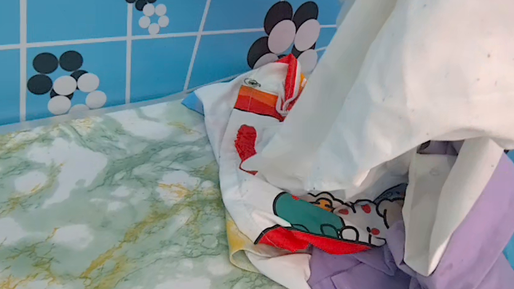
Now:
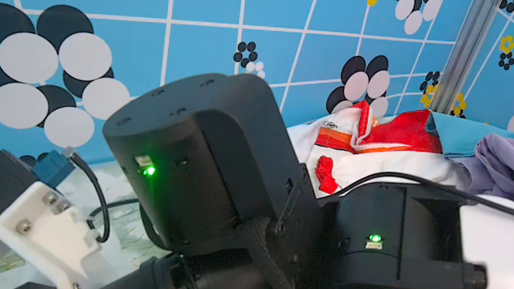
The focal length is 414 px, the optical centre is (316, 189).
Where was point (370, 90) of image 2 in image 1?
[298, 42]
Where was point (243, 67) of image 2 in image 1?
[138, 10]
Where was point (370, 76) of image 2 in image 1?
[298, 25]
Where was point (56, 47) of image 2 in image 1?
out of view
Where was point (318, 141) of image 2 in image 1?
[239, 103]
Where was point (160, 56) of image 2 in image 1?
out of view
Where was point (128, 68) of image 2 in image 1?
out of view
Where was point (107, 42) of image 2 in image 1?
out of view
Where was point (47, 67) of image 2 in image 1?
out of view
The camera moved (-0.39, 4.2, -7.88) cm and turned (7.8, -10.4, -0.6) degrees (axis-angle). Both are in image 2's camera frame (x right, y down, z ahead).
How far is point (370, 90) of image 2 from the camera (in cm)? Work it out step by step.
Match in image 1: (298, 42)
Lens distortion: small, but non-square pixels can throw off triangulation
Estimated depth: about 79.8 cm
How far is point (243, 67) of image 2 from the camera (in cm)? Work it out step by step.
Match in image 1: (138, 10)
Lens distortion: small, but non-square pixels can throw off triangulation
Estimated depth: about 61.9 cm
